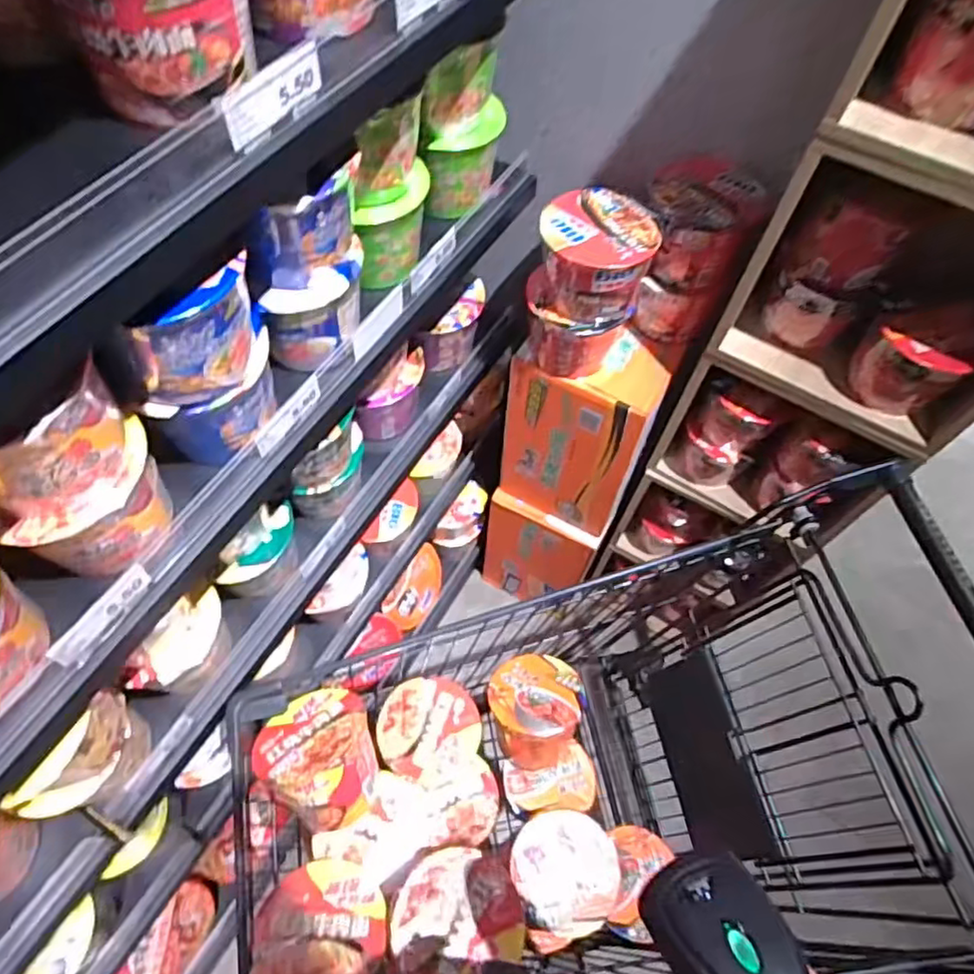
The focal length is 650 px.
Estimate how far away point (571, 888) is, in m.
0.774
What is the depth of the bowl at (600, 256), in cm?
83.4
